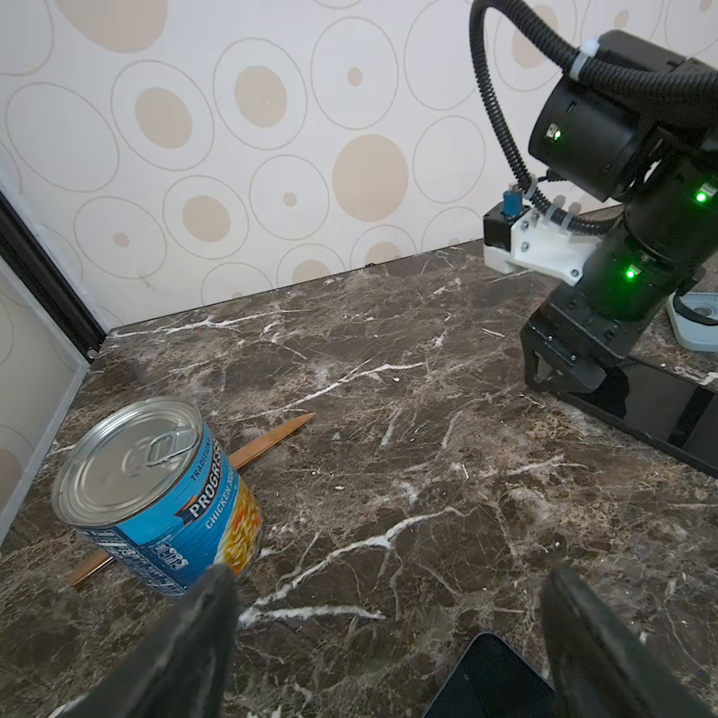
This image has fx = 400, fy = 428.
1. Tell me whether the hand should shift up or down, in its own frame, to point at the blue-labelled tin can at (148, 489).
Down.
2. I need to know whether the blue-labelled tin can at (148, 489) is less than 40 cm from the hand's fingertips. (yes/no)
Yes.
